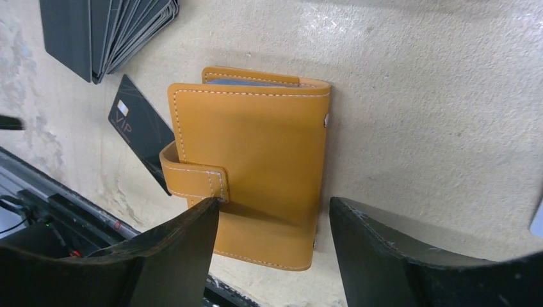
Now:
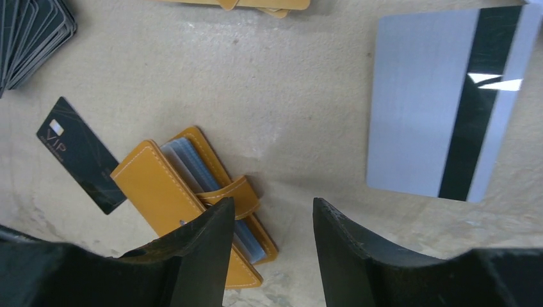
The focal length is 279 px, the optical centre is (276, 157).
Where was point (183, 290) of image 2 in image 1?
on the gripper
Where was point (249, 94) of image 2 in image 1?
[376, 97]
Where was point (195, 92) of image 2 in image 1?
hidden
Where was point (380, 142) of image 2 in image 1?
out of view
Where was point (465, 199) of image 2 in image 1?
out of view
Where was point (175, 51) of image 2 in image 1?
[287, 39]
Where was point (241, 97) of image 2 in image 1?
[364, 99]
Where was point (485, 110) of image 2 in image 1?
out of view
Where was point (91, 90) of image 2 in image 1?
[185, 79]
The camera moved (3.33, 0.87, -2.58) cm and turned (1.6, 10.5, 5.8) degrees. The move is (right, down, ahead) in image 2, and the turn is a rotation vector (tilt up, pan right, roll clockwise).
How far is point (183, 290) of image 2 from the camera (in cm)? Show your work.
In image 1: it moves with the camera, so can't triangulate
Depth ≈ 6.6 cm
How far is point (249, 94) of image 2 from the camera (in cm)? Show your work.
In image 1: (376, 97)
Lens distortion: small
Corrected for the turn = (376, 97) rotated by (-1.6, -10.5, -5.8) degrees = (315, 101)
Parallax in x = 315 - 249 = 66 px
Pixels from centre = 315 - 276 = 39 px
Depth = (focal length * move right - pixels from centre * move ahead) / parallax = (279 * 3.33 - 39 * (-2.58)) / 66 = (929.07 - (-100.62)) / 66 = 1029.69 / 66 = 15.6 cm
